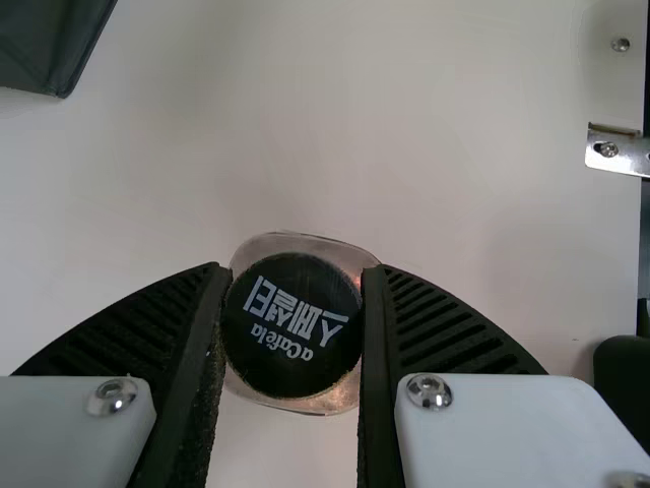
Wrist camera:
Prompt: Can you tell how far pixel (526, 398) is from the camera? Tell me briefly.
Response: It's 0.066 metres away.

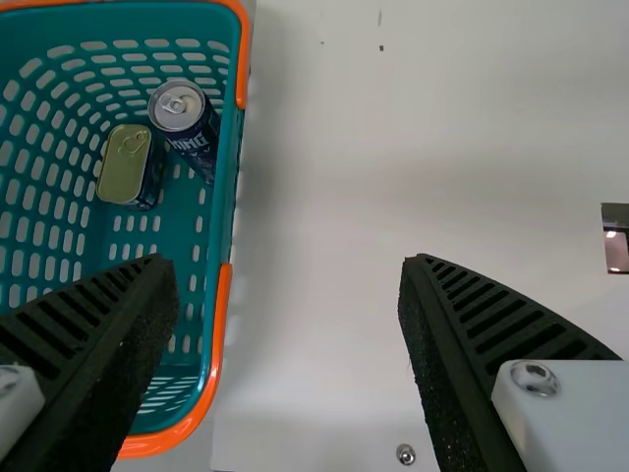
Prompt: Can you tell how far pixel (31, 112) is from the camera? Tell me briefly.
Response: It's 0.396 metres away.

